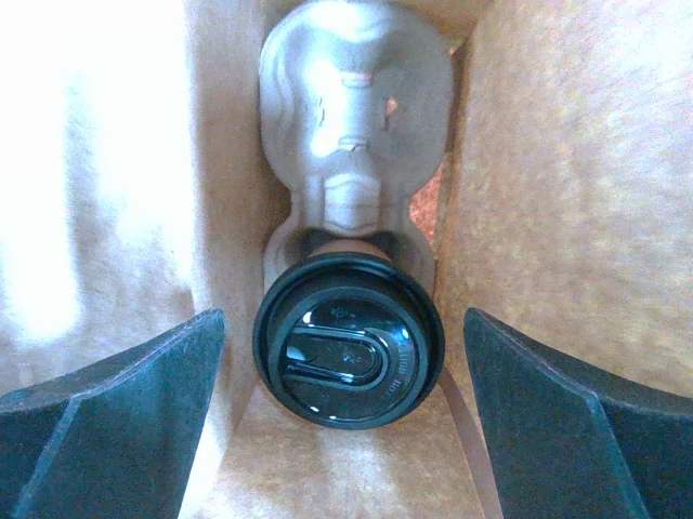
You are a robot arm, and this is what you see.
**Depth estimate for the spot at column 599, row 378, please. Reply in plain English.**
3.4 inches from the camera.

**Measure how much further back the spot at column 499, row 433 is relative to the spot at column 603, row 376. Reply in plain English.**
About 1.1 inches.

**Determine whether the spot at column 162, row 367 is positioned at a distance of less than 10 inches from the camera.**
yes

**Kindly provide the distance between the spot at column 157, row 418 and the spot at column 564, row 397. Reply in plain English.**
They're about 3.4 inches apart.

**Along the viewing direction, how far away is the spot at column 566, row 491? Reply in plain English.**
About 3.1 inches.

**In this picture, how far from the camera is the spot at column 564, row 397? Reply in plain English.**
It's about 3.2 inches away.

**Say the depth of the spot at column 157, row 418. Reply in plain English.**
I'd estimate 3.8 inches.

